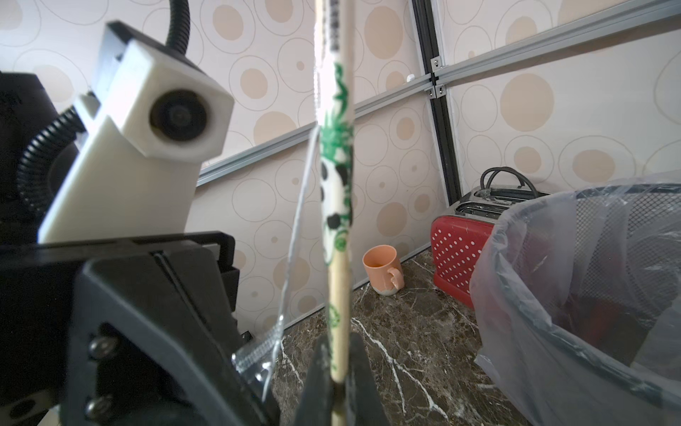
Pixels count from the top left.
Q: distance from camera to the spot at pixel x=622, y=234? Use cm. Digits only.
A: 26.4
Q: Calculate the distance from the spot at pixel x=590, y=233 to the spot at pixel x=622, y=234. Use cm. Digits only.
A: 2.6
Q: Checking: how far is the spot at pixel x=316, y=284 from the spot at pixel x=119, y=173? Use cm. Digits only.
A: 66.0
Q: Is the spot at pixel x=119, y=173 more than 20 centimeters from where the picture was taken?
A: No.
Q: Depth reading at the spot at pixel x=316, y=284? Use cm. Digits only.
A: 71.5
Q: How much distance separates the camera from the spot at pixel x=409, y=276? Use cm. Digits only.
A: 64.4
